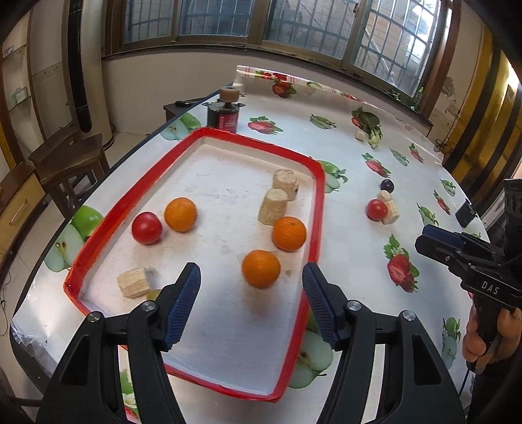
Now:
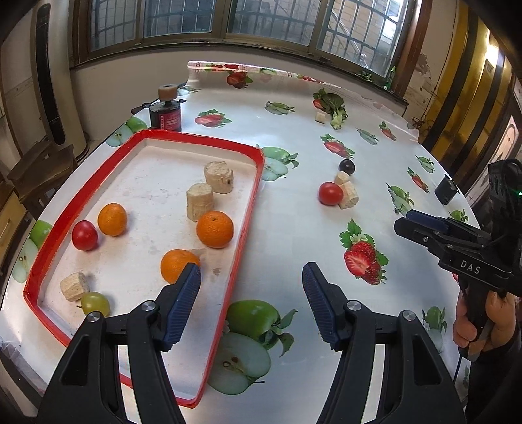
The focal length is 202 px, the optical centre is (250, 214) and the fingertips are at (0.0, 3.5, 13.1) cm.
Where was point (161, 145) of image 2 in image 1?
[220, 145]
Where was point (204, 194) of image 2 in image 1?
[281, 200]
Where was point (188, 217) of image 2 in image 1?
[259, 220]
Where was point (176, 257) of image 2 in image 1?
[264, 257]
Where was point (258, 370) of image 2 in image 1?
[322, 364]
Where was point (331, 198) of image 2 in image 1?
[378, 214]
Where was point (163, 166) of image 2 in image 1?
[226, 166]
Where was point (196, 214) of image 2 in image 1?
[269, 218]
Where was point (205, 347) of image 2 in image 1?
[279, 344]
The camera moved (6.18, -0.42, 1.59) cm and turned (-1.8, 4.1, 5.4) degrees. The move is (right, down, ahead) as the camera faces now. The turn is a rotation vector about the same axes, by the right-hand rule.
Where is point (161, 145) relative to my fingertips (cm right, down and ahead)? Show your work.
In image 1: (220, 145)
Lens distortion: too large to triangulate
Depth by eye ≈ 28.8 cm
Right of the camera ≈ -14.4 cm
Down from the camera ≈ -11.1 cm
From the fingertips = (right, down, depth) - fingertips = (-14.4, -11.1, 28.8) - (0.0, 3.5, 13.1) = (-14.4, -14.6, 15.7) cm
Between the fingers? no
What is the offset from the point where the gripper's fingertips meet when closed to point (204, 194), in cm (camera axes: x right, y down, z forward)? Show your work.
In image 1: (281, 200)
Lens distortion: small
Without the rotation = (281, 200) rotated by (1.8, -4.1, -5.4) degrees = (265, 192)
Parallax in x = 265 - 204 = 61 px
Pixels from centre = 265 - 250 = 15 px
Depth = (focal length * move right - pixels from centre * move ahead) / parallax = (202 * 6.18 - 15 * 1.59) / 61 = (1248.36 - 23.85) / 61 = 1224.51 / 61 = 20.1 cm
Right of the camera ≈ -4.8 cm
Down from the camera ≈ -2.0 cm
From the fingertips = (right, down, depth) - fingertips = (-4.8, -2.0, 20.1) - (0.0, 3.5, 13.1) = (-4.8, -5.5, 7.0) cm
Between the fingers? no
